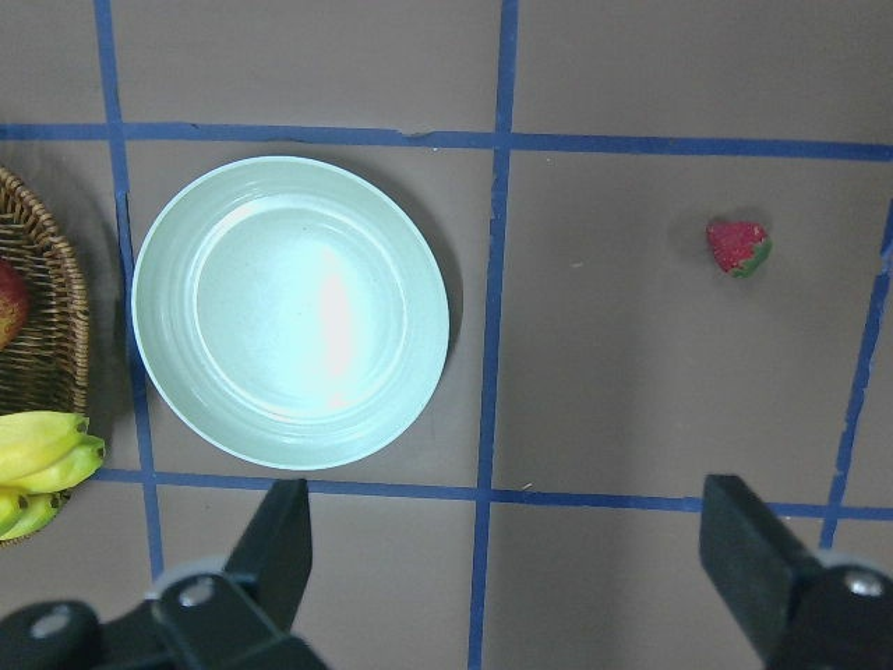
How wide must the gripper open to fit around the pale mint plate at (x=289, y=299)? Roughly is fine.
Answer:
Roughly 19 centimeters
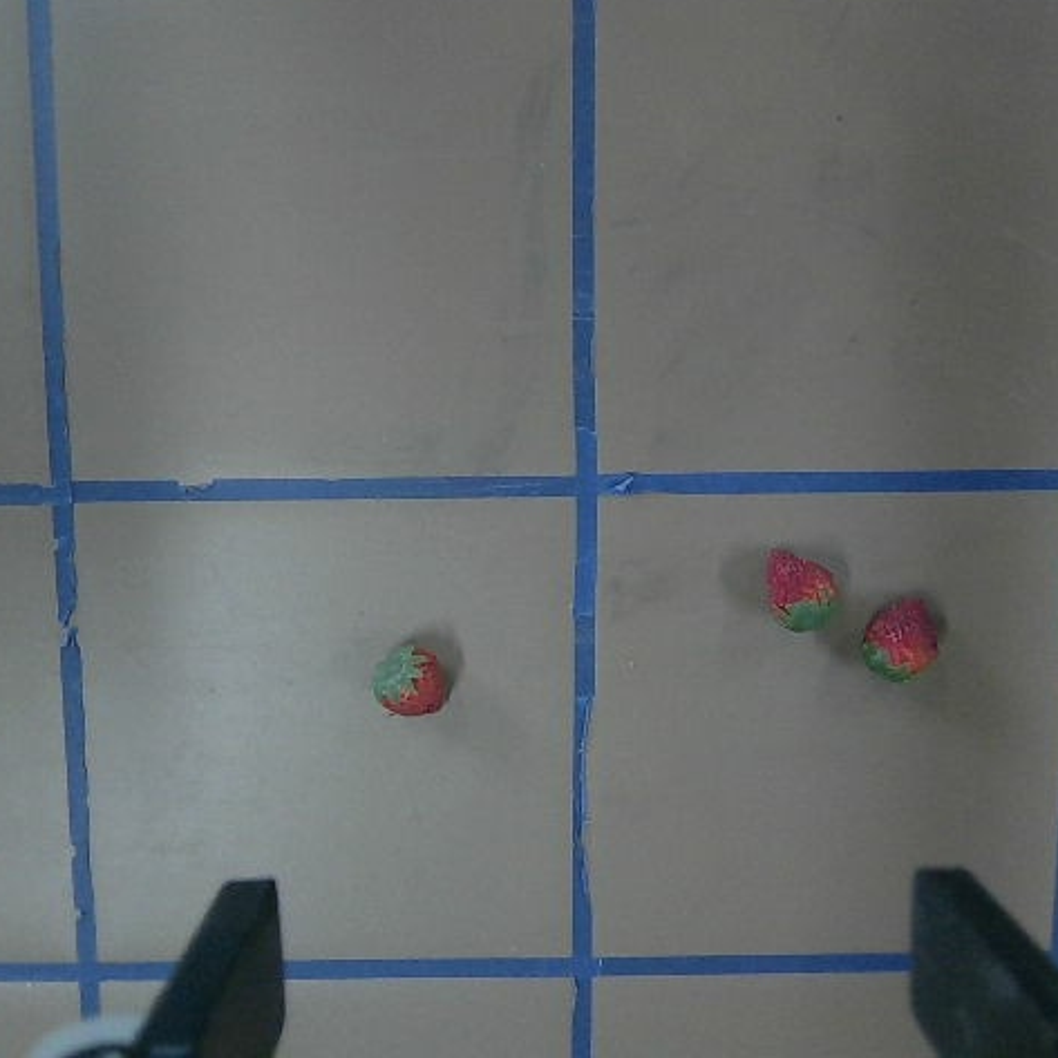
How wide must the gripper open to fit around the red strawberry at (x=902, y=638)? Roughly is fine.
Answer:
Roughly 3 centimeters
